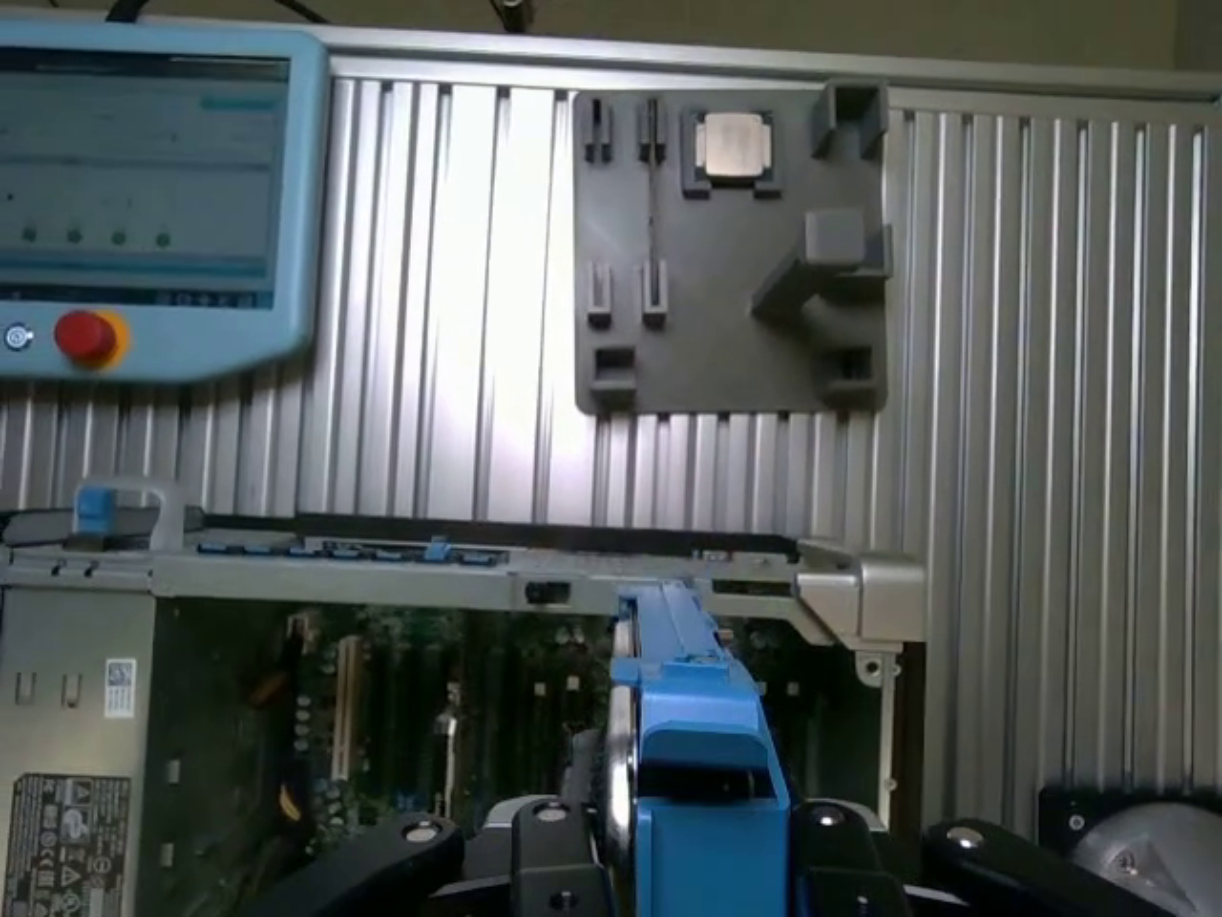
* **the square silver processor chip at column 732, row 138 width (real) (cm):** 4.9
